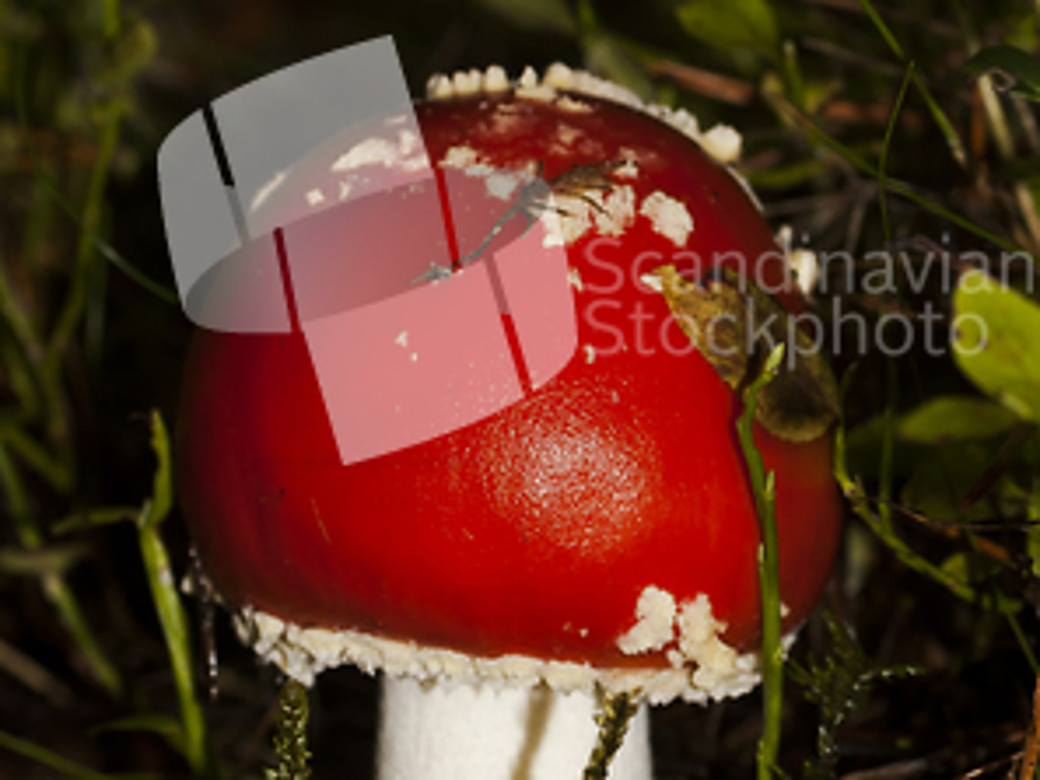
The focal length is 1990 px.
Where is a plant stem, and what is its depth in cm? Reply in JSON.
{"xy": [765, 613], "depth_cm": 22.6}
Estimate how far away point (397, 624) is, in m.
0.225
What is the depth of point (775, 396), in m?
0.230
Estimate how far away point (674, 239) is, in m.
0.233
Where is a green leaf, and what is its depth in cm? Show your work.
Location: (751, 348)
Endpoints: (660, 267), (831, 424)
Span in pixels = sqrt((831 - 660)^2 + (424 - 267)^2) = 232 px
Physical span ≈ 2.7 cm
Depth = focal length * physical span / span in pixels = 1990 * 2.7 / 232 = 23.2 cm
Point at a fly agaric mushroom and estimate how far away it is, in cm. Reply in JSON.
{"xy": [523, 480], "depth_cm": 22.1}
